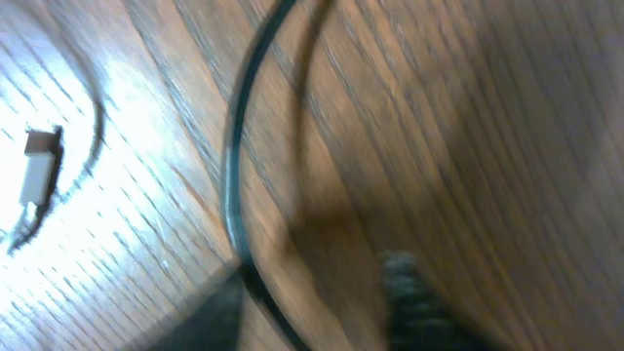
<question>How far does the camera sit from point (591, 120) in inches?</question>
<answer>5 in or so.</answer>
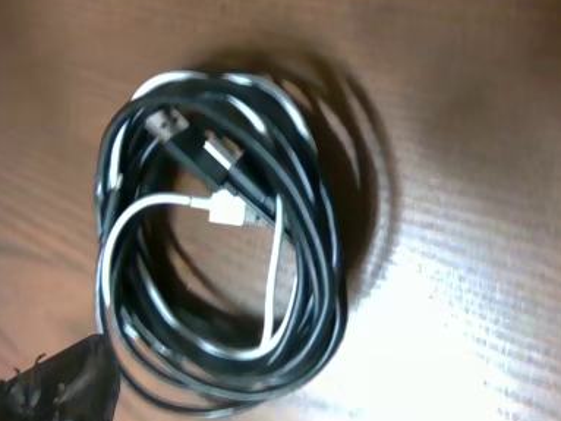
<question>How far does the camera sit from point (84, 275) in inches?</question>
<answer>10 in or so.</answer>
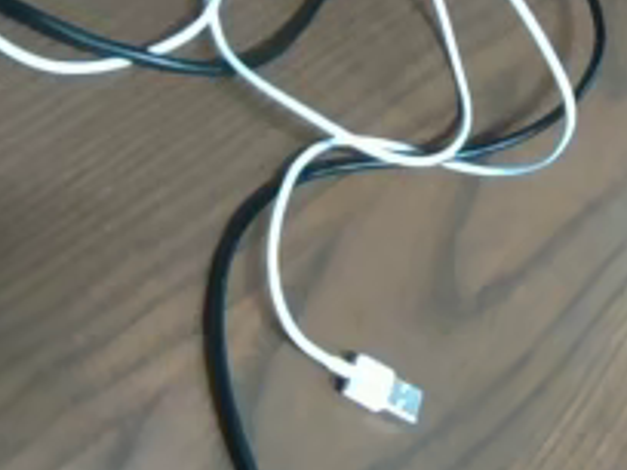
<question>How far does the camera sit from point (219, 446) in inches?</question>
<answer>12 in or so.</answer>
